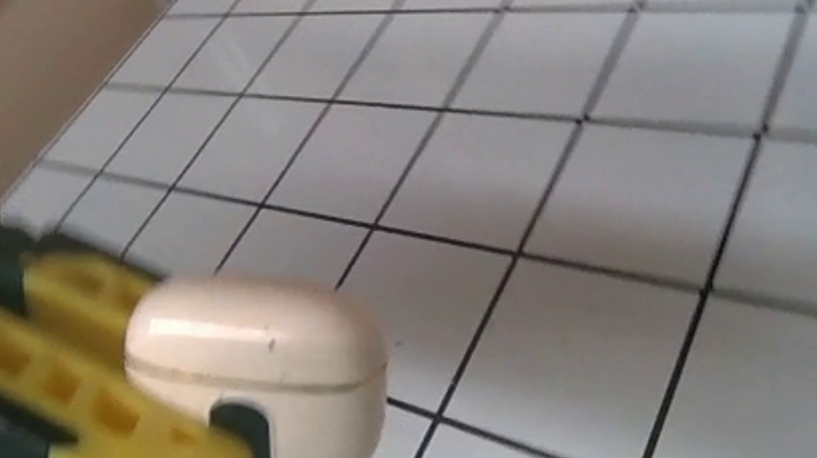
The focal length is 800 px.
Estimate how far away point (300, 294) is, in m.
0.154
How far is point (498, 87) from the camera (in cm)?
52.3
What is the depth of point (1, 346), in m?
0.154
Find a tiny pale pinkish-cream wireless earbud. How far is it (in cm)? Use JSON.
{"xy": [276, 360], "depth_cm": 14.9}
